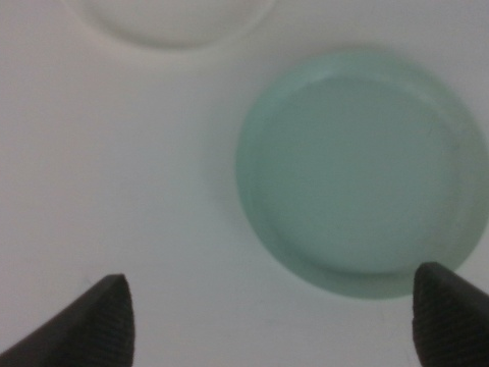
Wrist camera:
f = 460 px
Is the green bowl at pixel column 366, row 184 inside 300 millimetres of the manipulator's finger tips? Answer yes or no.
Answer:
Yes
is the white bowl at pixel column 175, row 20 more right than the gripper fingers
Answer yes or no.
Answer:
No
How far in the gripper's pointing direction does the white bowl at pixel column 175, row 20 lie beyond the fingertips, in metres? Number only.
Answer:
0.296
